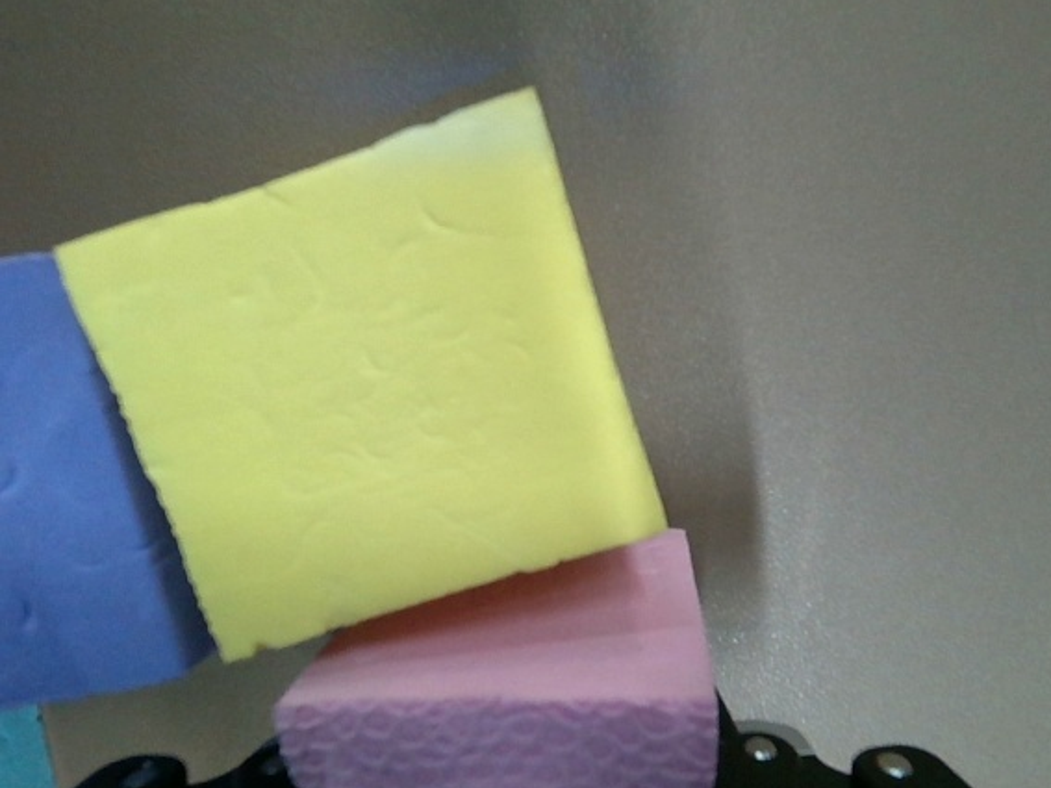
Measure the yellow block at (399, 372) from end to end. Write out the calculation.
Actual size ≈ 6.4 cm
Opposite edges: (141, 455), (598, 309)
Size in the image = √((598 - 141)² + (455 - 309)²) = 480 px
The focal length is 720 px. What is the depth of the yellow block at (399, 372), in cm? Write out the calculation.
Depth = focal length · actual size / size in the image = 720 · 6.4 / 480 = 9.6 cm
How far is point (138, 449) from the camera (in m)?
0.097
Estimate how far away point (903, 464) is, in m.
0.157
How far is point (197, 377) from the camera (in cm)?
9.4
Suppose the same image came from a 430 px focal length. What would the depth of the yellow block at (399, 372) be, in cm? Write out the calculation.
Depth = focal length · actual size / size in the image = 430 · 6.4 / 480 = 5.7 cm
